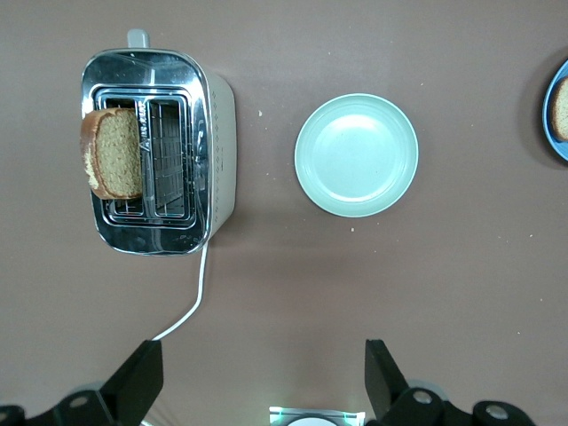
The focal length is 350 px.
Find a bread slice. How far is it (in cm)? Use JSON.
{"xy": [109, 130], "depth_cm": 38.0}
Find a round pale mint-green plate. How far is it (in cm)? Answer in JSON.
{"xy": [356, 159], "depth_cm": 57.4}
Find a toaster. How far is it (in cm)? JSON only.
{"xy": [182, 102], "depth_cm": 39.3}
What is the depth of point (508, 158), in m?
0.570
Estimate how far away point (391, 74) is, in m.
0.546
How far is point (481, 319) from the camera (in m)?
0.641
